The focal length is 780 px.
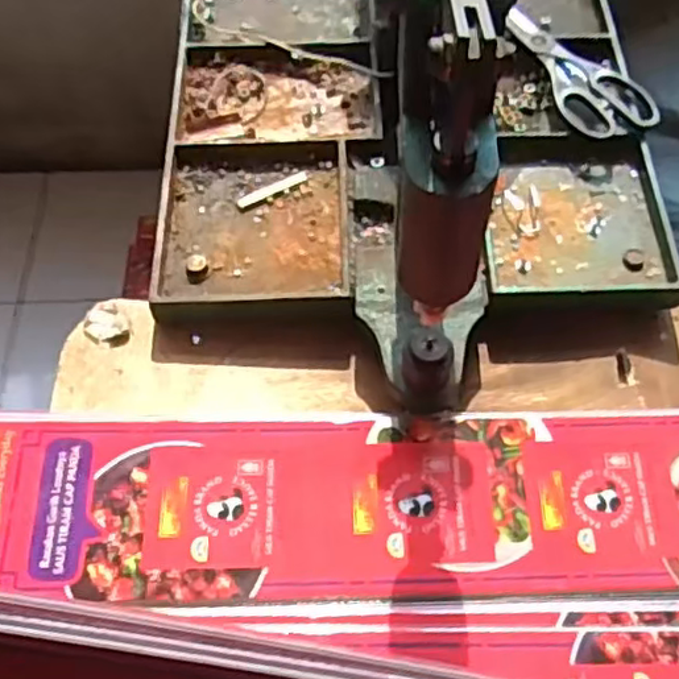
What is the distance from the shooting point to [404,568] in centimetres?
43.2

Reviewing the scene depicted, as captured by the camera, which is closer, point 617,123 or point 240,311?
point 240,311

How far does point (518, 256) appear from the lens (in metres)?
0.549

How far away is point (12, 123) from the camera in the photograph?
1.741 meters

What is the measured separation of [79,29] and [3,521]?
129.4 centimetres

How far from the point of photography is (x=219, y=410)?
1.661 ft

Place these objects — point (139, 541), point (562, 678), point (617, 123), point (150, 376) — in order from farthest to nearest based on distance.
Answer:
point (617, 123), point (150, 376), point (139, 541), point (562, 678)

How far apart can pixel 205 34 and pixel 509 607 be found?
0.534 m

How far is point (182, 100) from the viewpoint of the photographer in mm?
641

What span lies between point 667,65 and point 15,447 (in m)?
1.178

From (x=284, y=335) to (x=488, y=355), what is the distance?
13.9cm

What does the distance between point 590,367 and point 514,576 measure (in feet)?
0.528

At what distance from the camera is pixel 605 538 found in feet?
1.444

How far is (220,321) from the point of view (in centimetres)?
53.3

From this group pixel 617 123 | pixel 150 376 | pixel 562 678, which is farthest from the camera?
pixel 617 123

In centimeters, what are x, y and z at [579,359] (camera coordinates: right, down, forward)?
(16.5, 1.4, 52.9)

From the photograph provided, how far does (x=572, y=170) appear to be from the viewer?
59.4cm

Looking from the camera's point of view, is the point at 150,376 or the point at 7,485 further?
the point at 150,376

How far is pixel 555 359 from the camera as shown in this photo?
533mm

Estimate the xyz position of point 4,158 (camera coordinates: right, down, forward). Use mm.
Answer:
(-717, -383, 1752)

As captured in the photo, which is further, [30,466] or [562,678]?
[30,466]

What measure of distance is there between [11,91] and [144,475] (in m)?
1.494

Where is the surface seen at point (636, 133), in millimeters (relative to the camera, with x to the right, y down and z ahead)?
(224, -154, 591)
